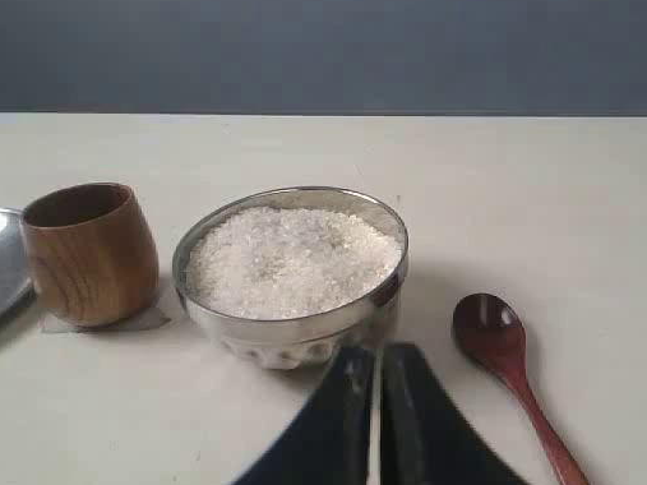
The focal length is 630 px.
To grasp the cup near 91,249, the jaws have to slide left.
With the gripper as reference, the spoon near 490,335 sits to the right.
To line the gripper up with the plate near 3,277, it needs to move twenty-seven centimetres left.
